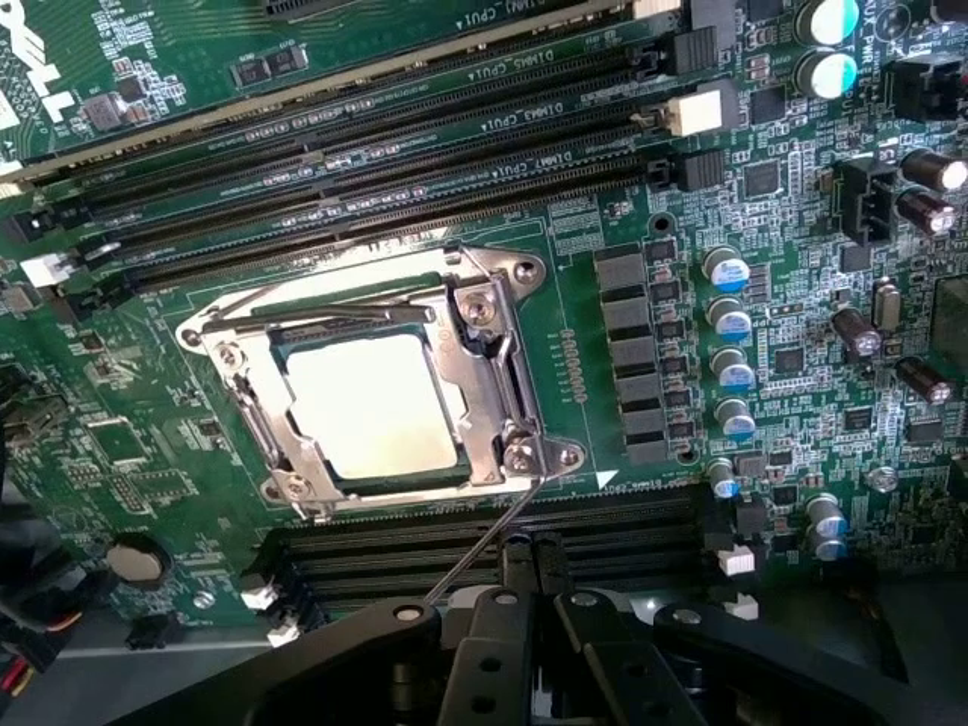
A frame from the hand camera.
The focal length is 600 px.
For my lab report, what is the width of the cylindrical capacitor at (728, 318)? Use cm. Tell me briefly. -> To grasp the cylindrical capacitor at (728, 318), the gripper must open about 1 centimeter.
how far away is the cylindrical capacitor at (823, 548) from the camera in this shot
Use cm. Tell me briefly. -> The range from the camera to the cylindrical capacitor at (823, 548) is 17 centimeters.
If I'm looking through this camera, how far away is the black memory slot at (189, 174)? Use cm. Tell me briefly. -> The black memory slot at (189, 174) lies at roughly 14 centimeters from the camera.
